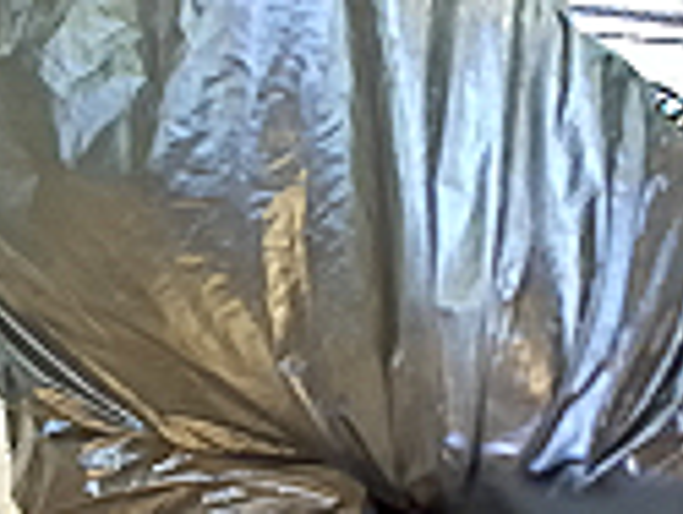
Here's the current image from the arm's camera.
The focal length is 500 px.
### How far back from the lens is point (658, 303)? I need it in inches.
5.6 inches

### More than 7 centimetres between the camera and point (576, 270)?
Yep

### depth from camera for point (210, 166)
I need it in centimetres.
13.6 centimetres

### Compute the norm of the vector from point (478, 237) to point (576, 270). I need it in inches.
1.2 inches

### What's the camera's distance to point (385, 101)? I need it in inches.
5.2 inches

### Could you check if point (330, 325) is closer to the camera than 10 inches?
Yep

